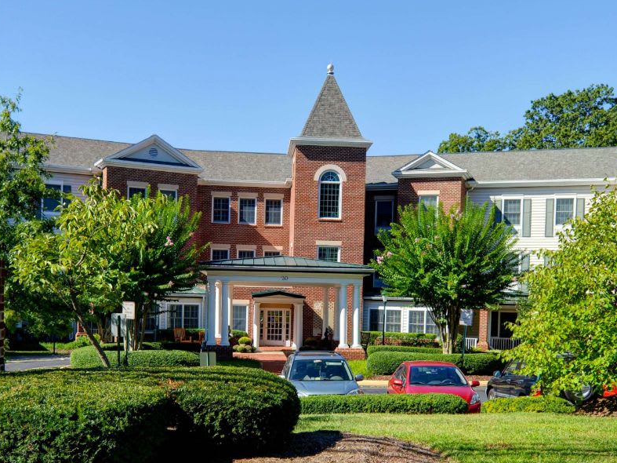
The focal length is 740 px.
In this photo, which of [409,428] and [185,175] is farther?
[185,175]

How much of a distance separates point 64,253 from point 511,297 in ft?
82.2

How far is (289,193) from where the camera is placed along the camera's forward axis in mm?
39520

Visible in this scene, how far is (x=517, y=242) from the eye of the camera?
3781 centimetres

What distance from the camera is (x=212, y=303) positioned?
32008 millimetres

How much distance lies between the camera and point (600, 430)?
9442 millimetres

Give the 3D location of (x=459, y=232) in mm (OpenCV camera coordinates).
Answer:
(6154, 125, 30862)

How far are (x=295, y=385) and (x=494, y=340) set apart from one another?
22.9 meters

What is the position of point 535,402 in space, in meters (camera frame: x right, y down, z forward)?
(4.27, 3.25, 14.05)

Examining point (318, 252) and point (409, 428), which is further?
point (318, 252)

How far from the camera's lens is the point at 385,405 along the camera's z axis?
14451mm

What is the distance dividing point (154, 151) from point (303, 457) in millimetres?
31494

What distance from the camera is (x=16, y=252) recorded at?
15364mm

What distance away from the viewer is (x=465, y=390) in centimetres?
1646

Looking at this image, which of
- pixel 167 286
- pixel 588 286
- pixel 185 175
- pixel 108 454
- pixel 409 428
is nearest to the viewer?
pixel 108 454

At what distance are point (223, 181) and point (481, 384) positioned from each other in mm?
19269

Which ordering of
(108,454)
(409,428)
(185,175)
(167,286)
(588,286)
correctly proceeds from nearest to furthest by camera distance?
(108,454) → (409,428) → (588,286) → (167,286) → (185,175)

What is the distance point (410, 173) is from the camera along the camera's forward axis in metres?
38.3

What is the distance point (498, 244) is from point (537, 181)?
8370 millimetres

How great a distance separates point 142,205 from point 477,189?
68.5 feet

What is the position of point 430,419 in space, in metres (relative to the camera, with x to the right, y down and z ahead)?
(1.85, 2.91, 11.32)

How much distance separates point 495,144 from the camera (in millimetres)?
69680

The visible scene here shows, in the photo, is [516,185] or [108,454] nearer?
[108,454]
